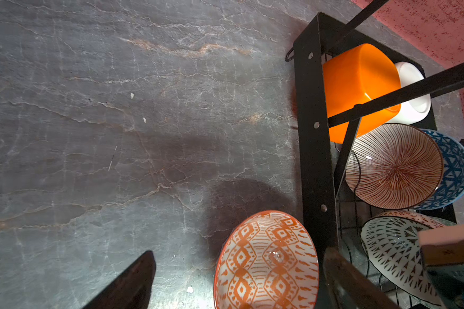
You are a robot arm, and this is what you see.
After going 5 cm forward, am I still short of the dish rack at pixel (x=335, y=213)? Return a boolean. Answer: True
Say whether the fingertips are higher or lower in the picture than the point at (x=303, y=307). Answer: Higher.
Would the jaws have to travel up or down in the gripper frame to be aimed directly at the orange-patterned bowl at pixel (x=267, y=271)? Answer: Down.
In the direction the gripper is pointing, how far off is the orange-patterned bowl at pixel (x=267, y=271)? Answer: 7.0 cm.
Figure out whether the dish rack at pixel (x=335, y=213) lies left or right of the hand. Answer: Right.
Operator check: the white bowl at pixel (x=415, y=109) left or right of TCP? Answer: Right.
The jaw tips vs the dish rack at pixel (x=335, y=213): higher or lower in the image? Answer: Lower.
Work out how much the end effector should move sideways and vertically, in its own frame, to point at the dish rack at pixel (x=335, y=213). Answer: 10.3 cm to the right, 4.8 cm down.
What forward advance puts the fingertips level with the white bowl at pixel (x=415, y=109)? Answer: 23.1 cm.
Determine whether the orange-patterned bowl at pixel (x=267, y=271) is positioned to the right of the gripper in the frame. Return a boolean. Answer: True
